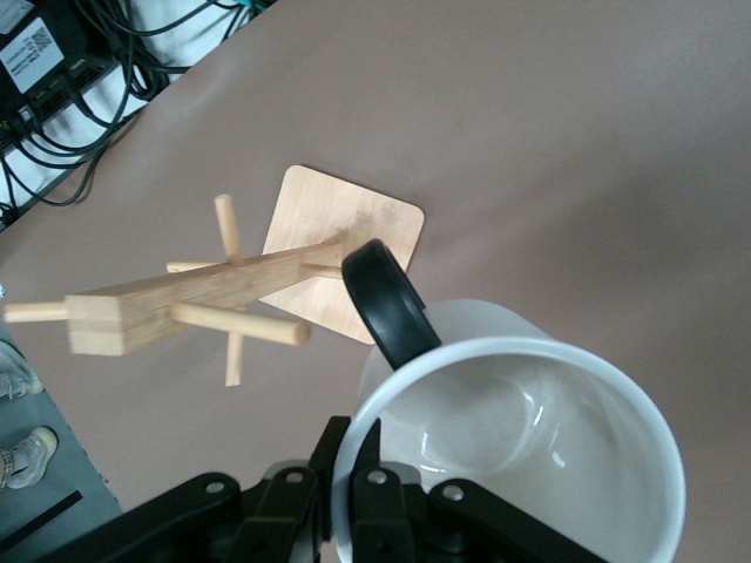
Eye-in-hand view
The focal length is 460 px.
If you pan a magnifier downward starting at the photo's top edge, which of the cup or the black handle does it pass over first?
The black handle

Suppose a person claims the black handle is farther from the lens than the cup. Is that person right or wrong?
Wrong

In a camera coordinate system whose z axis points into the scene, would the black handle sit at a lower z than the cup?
Yes

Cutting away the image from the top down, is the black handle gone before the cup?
Yes

